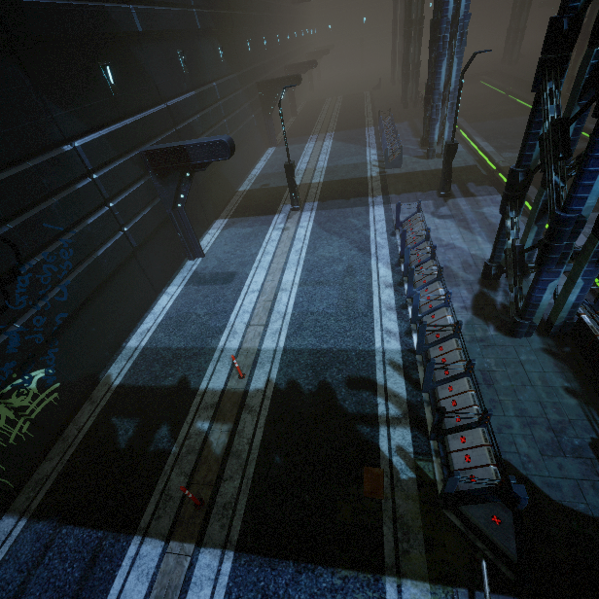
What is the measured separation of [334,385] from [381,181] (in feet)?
46.4

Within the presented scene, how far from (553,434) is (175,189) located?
46.0 ft

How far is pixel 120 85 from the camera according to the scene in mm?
11264

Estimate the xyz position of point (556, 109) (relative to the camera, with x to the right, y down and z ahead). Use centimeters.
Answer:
(549, -406, 670)

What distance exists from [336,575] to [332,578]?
0.10 metres

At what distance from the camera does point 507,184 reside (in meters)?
8.57

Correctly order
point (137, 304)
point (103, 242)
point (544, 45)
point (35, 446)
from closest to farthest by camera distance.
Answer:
point (544, 45), point (35, 446), point (103, 242), point (137, 304)

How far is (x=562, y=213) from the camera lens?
6.32 m

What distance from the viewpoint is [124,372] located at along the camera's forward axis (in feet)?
32.8

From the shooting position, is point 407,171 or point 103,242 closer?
point 103,242

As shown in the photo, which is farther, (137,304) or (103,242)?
(137,304)

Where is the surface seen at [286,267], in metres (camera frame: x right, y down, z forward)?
(-0.56, -1.33, 13.14)

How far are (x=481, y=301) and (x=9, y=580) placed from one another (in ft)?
43.9

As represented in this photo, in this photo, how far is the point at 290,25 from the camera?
127 ft

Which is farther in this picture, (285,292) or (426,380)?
(285,292)

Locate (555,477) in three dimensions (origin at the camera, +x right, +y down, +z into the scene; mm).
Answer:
(4983, 3476, 6049)

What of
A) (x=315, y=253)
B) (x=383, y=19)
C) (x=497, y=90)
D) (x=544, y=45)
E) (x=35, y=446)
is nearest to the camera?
(x=544, y=45)

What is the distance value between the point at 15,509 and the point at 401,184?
19.8 m

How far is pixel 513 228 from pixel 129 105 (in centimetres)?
1374

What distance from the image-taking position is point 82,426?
870cm

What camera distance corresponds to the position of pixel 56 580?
6070 mm

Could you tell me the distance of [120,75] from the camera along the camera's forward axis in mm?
11275

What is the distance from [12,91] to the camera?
7.78m
